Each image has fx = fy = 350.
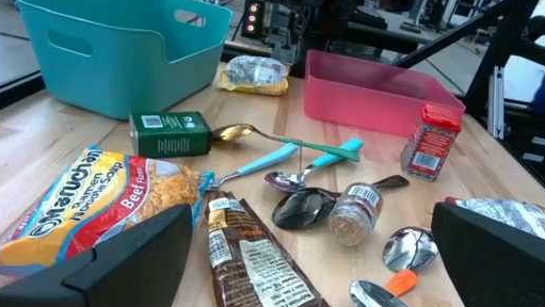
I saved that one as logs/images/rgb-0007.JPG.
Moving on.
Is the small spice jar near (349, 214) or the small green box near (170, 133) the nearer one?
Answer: small spice jar
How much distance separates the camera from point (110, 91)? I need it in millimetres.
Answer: 407
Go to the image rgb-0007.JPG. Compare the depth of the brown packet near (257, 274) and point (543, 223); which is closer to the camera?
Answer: brown packet near (257, 274)
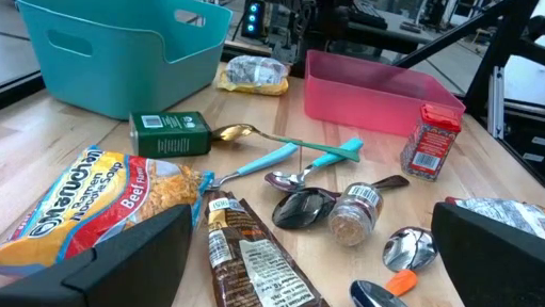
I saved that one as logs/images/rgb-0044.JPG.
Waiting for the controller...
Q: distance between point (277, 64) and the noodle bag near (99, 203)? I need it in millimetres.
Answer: 440
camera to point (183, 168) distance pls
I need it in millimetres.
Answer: 315
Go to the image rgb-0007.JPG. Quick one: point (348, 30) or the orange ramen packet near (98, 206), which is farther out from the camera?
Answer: point (348, 30)
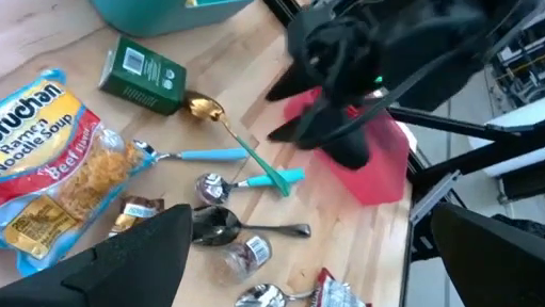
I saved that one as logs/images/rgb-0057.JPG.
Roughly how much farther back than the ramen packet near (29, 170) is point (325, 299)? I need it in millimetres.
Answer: 178
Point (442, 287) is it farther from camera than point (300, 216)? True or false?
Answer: True.
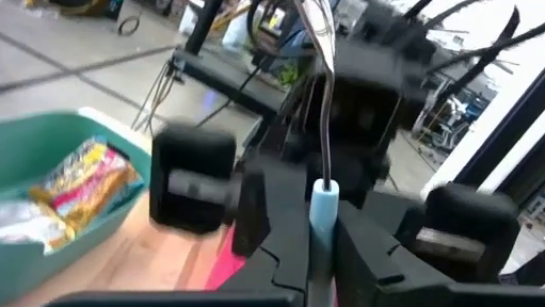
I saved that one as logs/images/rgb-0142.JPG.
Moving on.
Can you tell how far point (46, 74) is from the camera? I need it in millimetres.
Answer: 2686
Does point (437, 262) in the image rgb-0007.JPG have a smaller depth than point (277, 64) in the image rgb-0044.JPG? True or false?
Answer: True.
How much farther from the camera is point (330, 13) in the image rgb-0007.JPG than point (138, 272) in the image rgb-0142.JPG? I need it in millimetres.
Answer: 134
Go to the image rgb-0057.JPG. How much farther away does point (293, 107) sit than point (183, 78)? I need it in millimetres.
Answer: 140
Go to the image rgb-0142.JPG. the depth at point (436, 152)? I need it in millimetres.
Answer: 5370
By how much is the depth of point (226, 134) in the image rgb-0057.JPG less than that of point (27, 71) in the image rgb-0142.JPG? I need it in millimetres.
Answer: 2123
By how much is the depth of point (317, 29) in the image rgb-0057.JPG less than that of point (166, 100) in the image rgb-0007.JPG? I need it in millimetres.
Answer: 167
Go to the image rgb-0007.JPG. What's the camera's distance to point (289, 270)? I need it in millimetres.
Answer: 272
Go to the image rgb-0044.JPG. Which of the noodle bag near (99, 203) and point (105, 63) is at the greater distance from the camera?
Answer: point (105, 63)
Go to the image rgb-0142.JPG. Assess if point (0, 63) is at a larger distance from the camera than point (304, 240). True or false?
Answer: True.
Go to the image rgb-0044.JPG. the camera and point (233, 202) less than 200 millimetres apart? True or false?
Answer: False.
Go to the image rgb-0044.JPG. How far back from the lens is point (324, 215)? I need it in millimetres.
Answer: 333
